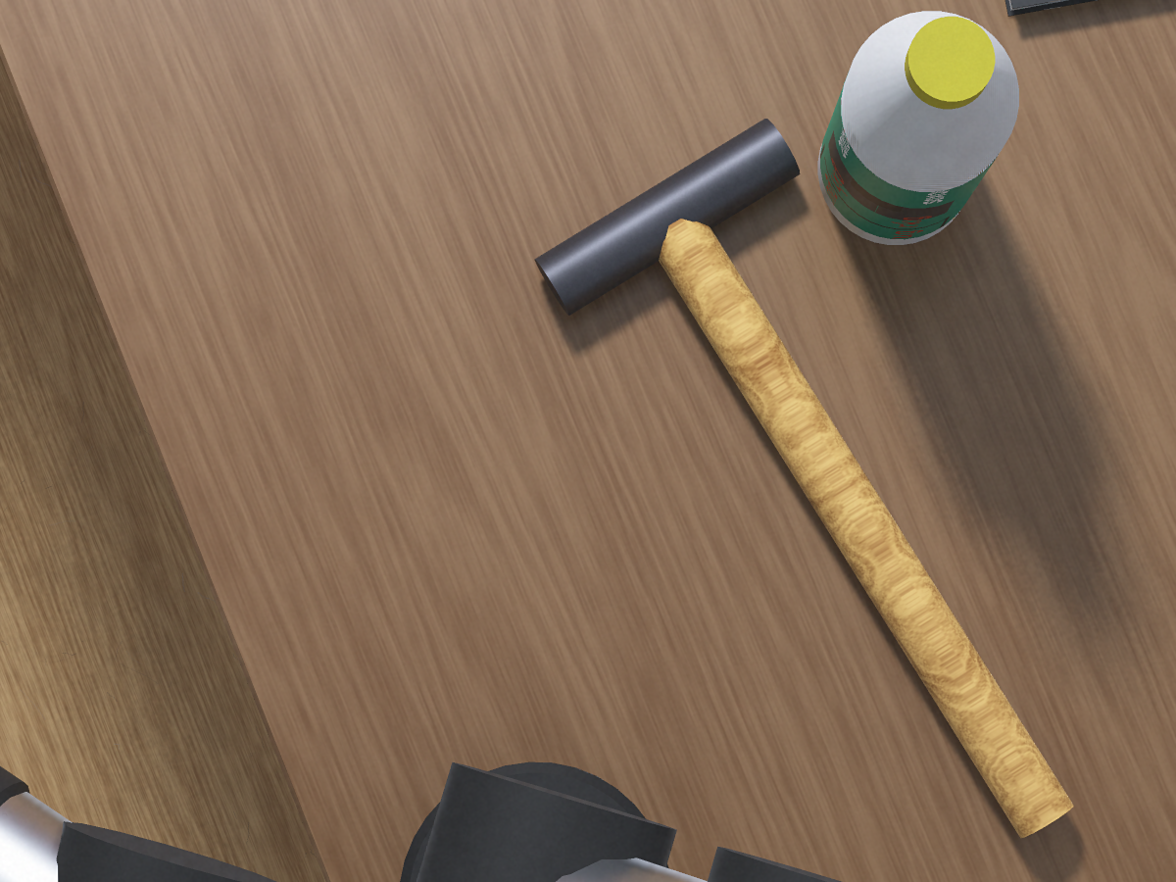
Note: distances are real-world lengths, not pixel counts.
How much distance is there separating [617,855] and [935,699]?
231mm

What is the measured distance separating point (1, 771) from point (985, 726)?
387mm

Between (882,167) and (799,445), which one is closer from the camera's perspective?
(882,167)

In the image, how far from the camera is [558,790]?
1219 mm

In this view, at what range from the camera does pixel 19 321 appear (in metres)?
2.034

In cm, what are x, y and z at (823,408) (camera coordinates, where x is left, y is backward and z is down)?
(-9.5, -125.4, -1.3)

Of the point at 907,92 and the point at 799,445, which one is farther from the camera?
the point at 799,445

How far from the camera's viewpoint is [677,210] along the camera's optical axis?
1.250 m

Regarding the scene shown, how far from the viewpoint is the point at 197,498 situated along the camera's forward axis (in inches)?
49.82

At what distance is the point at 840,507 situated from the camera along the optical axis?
1.240m

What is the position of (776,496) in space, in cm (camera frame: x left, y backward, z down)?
(-7.7, -126.5, 2.2)

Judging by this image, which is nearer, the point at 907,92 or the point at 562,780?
the point at 907,92

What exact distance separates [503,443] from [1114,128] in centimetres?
28.2

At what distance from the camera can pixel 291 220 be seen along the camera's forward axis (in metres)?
1.277

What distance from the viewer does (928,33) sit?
1.076m

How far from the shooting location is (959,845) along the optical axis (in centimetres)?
125.1

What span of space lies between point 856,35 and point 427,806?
360 mm

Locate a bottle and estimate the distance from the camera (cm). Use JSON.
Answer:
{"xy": [916, 126], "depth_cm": 110.8}
